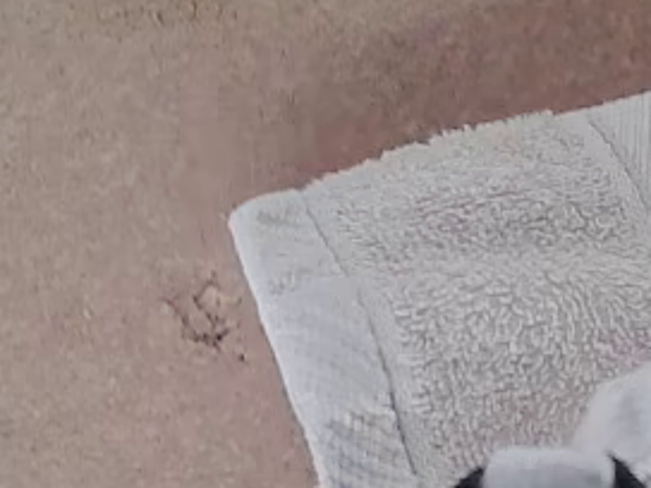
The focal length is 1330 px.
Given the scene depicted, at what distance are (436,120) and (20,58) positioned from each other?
0.092 meters

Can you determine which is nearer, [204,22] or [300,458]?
[300,458]

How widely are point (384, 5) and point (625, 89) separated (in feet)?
0.173

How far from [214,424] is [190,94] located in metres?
0.068

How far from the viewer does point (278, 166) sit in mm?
264

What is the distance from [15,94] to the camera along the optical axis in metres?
0.274

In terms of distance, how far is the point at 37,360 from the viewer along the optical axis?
0.854 ft

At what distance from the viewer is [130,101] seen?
0.270 m

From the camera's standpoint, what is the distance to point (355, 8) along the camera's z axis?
271mm

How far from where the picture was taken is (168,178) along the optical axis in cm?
26.6

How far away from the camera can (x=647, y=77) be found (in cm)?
26.2

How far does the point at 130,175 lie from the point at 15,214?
26mm

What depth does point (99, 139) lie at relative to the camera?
0.883 feet

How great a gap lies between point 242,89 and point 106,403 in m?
0.069

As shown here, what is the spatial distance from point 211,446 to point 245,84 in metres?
0.073

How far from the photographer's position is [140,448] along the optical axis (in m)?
0.255

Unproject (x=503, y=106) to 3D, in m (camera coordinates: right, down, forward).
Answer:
(0.035, -0.028, 0.263)

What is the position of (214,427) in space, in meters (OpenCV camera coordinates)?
(-0.022, 0.035, 0.254)

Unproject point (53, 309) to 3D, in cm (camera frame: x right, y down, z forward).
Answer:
(-5.6, 1.2, 26.2)
